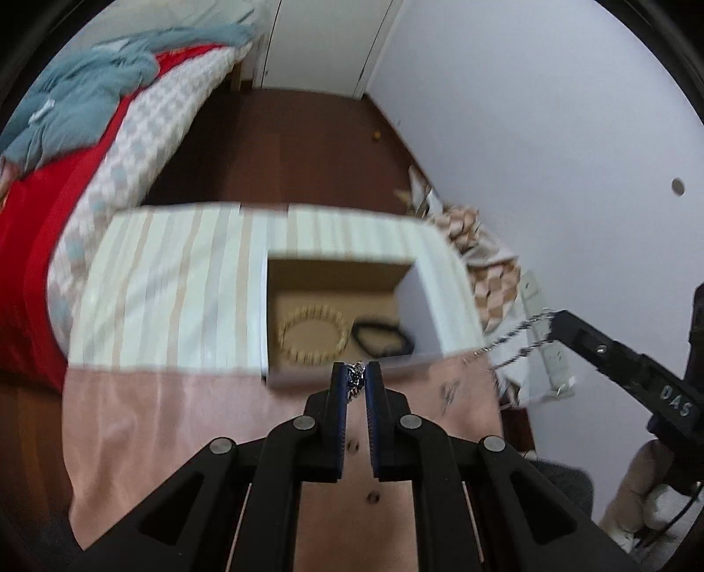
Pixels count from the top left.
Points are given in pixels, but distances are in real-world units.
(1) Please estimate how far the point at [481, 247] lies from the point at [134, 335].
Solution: Just about 919 millimeters.
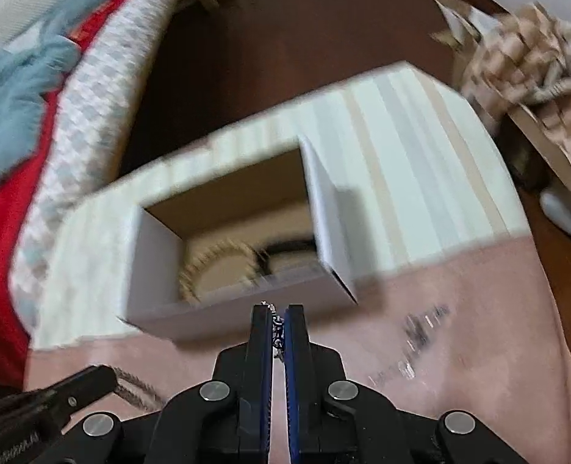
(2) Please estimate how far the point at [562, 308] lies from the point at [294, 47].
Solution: Just about 1228 millimeters.
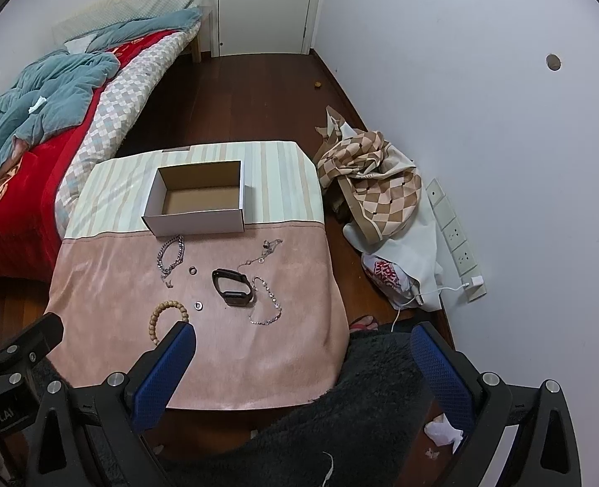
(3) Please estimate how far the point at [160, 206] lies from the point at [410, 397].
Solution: Just about 520 millimeters.
